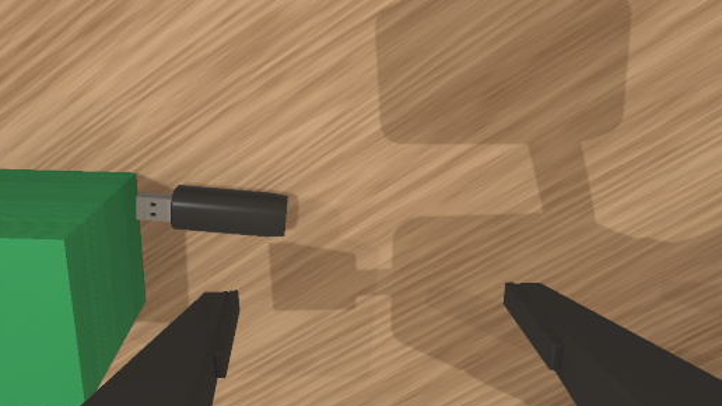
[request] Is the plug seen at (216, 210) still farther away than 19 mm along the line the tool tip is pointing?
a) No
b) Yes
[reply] b)
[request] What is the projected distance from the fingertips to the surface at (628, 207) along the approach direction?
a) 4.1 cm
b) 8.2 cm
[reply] a)
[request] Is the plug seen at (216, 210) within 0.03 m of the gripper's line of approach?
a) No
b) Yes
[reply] a)
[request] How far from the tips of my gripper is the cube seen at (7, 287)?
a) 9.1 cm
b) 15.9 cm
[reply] a)
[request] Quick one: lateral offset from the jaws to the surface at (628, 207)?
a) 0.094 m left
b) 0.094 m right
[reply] b)
